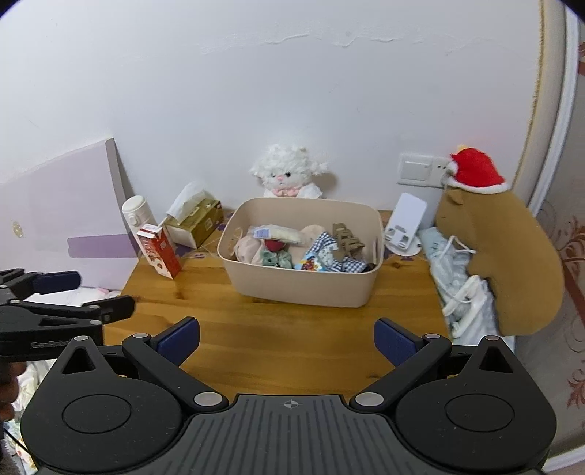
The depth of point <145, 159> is 67 cm.
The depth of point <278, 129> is 61 cm.
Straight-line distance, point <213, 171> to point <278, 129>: 22 cm.
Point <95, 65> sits 45 cm from the camera.
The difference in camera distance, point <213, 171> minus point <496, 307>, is 20 cm.
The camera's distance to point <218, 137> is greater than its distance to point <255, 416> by 58 cm.
